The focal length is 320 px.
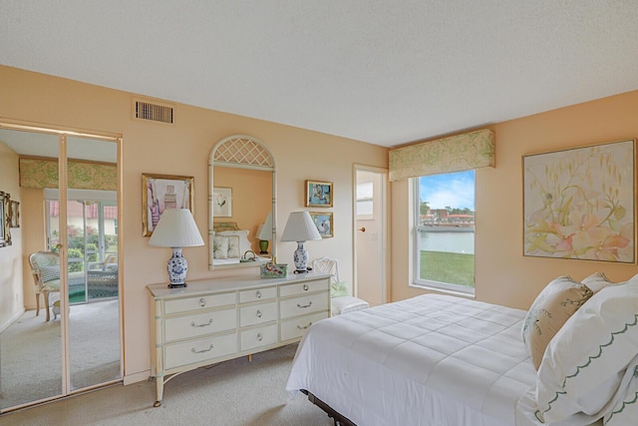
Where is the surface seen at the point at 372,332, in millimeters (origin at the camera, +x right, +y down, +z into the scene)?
(329, 739, 1976)

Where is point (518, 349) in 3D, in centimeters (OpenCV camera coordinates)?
(109, 74, 174)

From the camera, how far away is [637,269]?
2615mm

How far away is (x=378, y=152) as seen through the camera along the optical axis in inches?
179

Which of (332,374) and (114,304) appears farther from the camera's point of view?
(114,304)

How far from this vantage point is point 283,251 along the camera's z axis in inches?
141

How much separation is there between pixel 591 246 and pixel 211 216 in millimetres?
3450

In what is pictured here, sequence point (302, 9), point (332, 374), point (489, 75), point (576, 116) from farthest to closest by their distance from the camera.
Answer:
point (576, 116) > point (489, 75) > point (332, 374) > point (302, 9)

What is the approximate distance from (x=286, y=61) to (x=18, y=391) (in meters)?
3.03

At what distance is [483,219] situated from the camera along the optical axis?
11.9ft

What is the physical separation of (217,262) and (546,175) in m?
3.29

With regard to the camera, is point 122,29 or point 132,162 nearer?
point 122,29

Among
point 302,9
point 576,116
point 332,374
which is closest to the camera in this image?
point 302,9

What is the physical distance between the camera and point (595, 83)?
8.21ft

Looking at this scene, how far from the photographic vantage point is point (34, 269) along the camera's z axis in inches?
94.4

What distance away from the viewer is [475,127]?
11.9 ft

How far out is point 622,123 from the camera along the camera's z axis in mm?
2713

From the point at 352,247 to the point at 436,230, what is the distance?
113 cm

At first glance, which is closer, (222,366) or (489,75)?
(489,75)

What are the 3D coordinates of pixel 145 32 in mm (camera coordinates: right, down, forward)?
(-998, -1035, 1836)

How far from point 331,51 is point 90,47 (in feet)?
4.94

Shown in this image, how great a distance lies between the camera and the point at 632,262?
2629 mm

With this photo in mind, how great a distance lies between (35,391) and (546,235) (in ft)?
14.7
